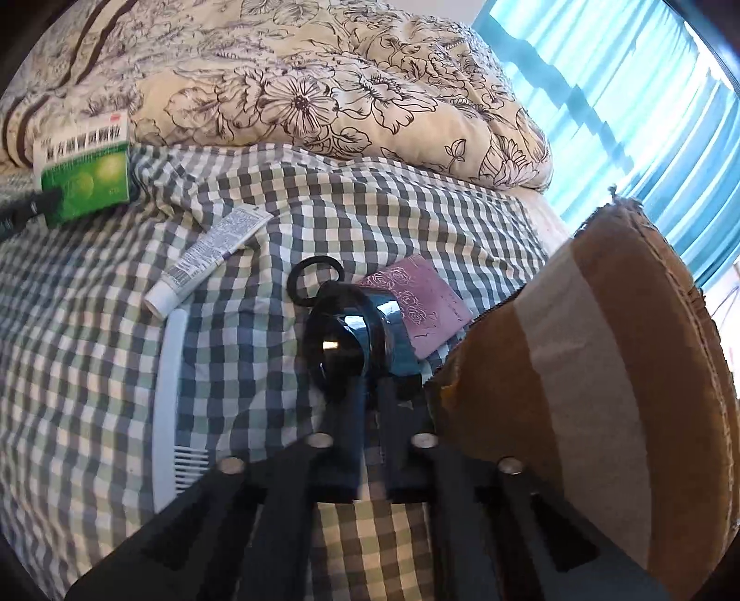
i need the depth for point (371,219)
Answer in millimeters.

229

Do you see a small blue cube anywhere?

No.

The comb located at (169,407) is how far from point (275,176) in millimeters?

186

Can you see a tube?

Yes.

